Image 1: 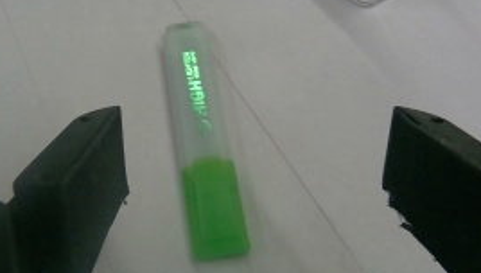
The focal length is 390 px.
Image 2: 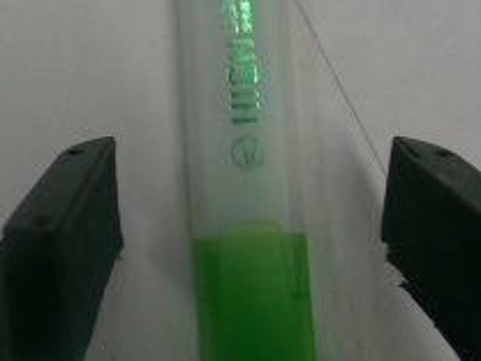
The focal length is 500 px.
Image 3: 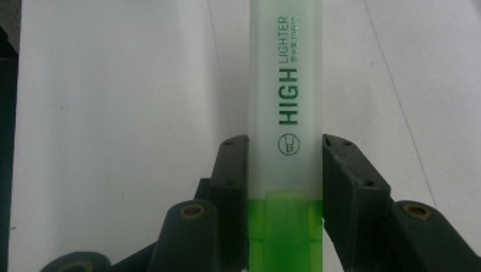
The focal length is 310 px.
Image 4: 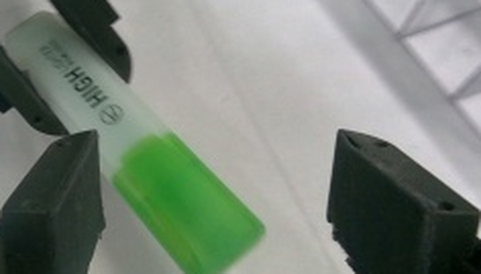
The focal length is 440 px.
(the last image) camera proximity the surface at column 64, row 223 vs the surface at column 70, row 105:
The surface at column 64, row 223
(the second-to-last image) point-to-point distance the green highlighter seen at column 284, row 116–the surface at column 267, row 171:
16 mm
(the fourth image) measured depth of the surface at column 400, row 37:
241 mm
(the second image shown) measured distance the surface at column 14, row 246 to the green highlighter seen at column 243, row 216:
51 mm
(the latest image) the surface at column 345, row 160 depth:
96 mm
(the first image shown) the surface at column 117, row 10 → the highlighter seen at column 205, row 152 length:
110 mm
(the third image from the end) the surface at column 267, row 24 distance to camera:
116 mm
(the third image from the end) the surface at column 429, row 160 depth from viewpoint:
85 mm
